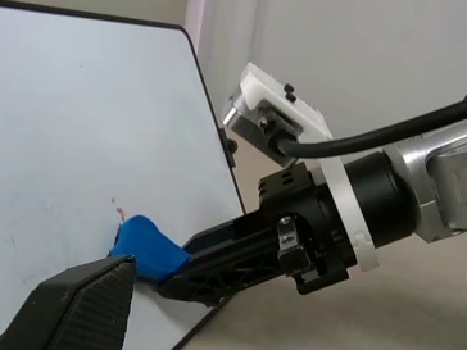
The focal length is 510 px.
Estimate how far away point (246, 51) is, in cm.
86.3
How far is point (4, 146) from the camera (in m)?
0.22
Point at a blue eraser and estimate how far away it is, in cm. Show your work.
Position in the image: (140, 239)
Opposite edges: (119, 227), (171, 273)
Size in pixels = √((171 - 119)² + (273 - 227)²) = 69 px
True size ≈ 3.7 cm
Distance = focal length · true size / size in pixels = 510 · 3.7 / 69 = 27.3 cm
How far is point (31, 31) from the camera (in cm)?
24.7
